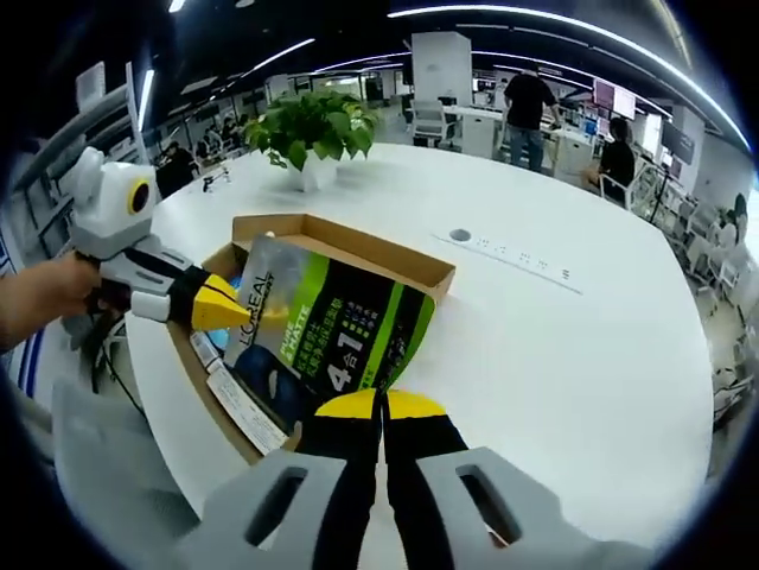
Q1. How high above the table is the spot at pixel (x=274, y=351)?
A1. Its height is 12.2 centimeters.

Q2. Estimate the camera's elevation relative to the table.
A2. The camera is at 26.0 centimeters.

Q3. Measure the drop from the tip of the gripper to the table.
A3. I'd estimate 13.2 centimeters.

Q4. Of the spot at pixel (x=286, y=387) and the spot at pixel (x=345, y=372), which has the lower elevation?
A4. The spot at pixel (x=286, y=387) is lower.

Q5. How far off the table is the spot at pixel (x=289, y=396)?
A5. Its height is 10.7 centimeters.

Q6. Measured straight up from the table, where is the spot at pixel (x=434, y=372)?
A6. It's 0.0 centimeters up.

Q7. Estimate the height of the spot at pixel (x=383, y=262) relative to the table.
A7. Its height is 2.1 centimeters.

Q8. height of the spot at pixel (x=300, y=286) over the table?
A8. Its height is 15.4 centimeters.

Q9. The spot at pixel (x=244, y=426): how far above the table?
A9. It's 6.6 centimeters up.

